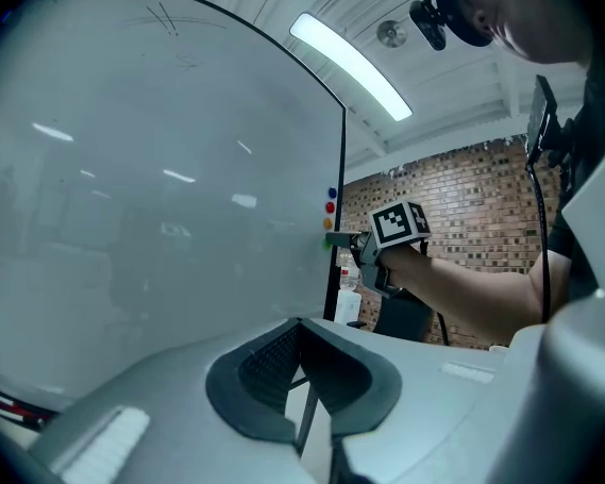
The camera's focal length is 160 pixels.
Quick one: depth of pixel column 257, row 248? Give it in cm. 26.9 cm
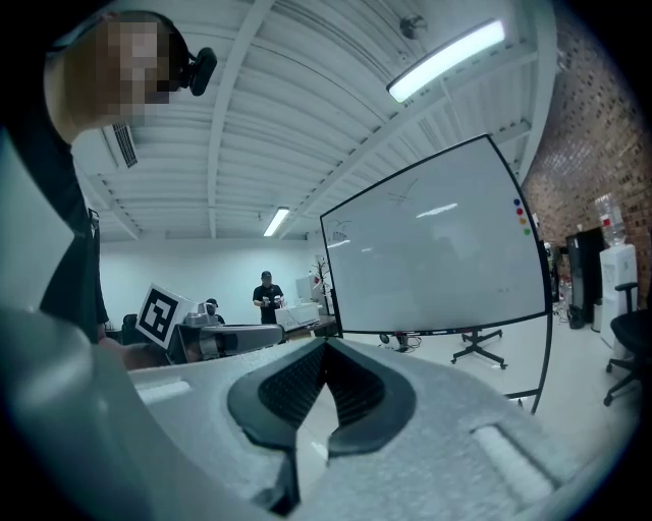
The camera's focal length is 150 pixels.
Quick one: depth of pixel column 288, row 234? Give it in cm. 456.2 cm
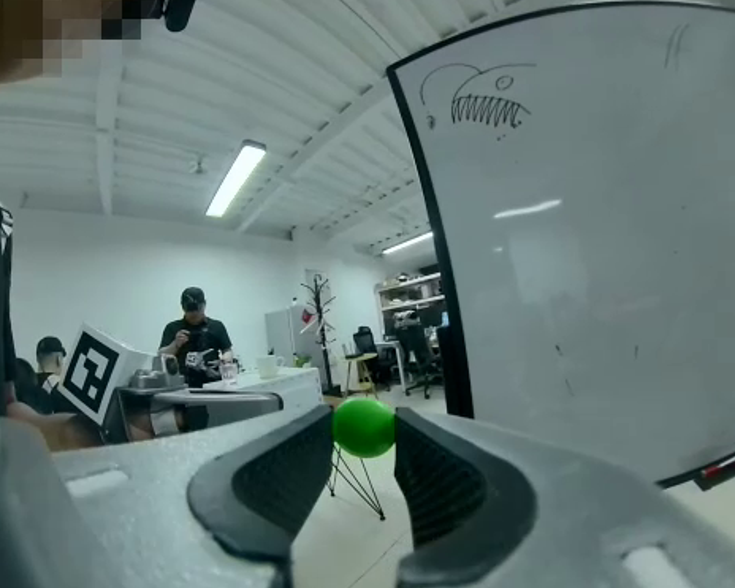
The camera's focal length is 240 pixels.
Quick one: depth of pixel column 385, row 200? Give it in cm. 333.0 cm
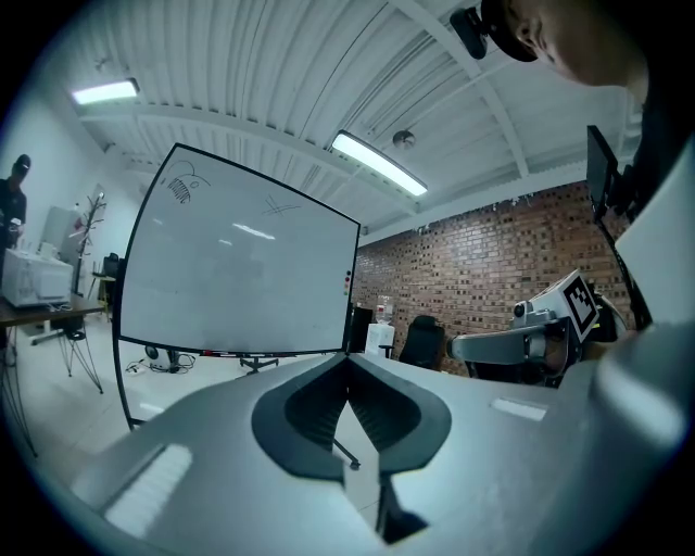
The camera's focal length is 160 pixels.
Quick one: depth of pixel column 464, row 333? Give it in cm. 159.1 cm
